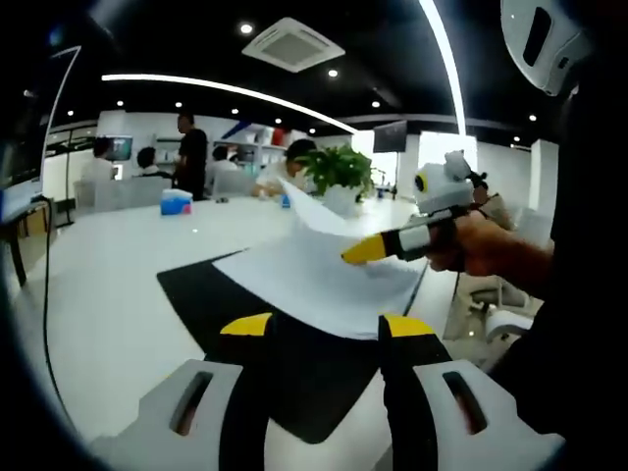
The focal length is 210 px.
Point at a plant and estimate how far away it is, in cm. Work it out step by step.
Pixel: (332, 166)
Endpoints: (306, 174), (370, 164)
Apparent size = √((370 - 306)² + (174 - 164)²) = 65 px
Physical size ≈ 27.5 cm
Distance = focal length · physical size / apparent size = 210 · 27.5 / 65 = 88.8 cm
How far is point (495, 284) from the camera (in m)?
0.831
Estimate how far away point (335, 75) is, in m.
3.081
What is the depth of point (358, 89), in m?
3.681
